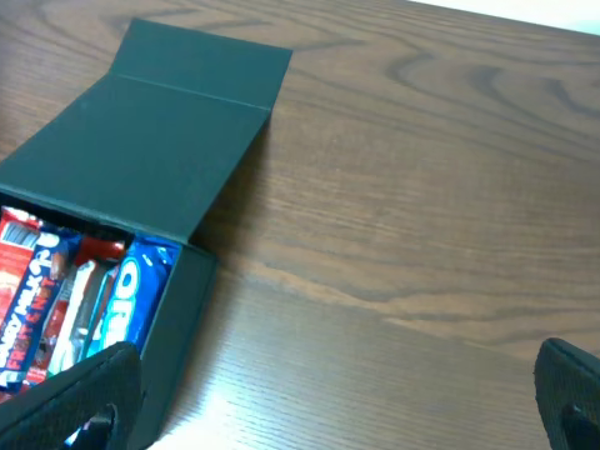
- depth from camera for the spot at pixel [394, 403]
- 0.358 m.
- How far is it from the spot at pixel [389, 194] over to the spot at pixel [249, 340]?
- 0.197 m.
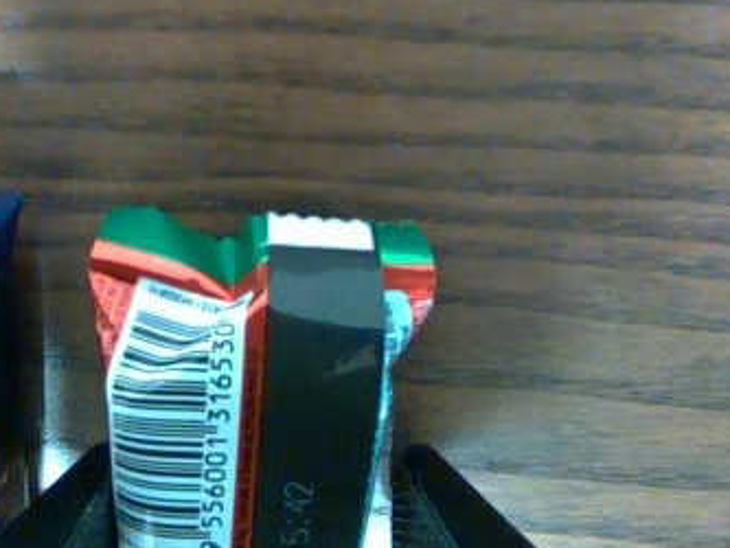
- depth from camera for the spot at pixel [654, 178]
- 0.094 m.
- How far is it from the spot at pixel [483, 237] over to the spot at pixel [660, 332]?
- 0.028 m.
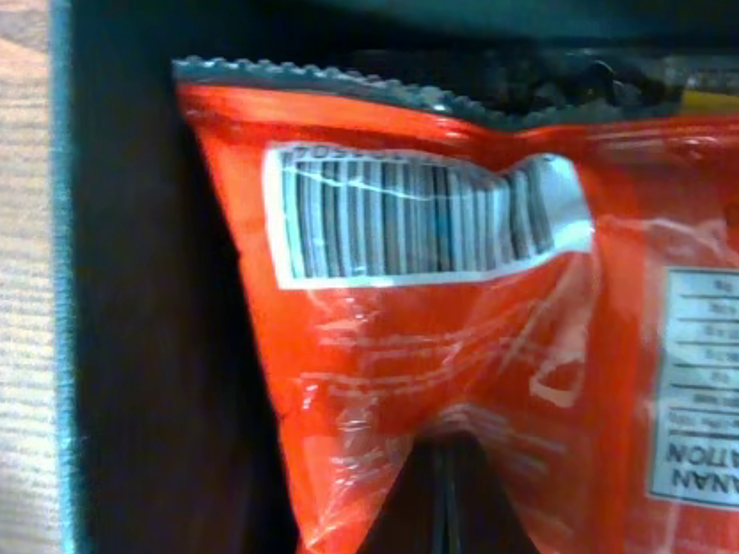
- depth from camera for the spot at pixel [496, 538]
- 0.064 m.
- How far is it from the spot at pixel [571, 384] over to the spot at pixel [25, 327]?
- 0.144 m.
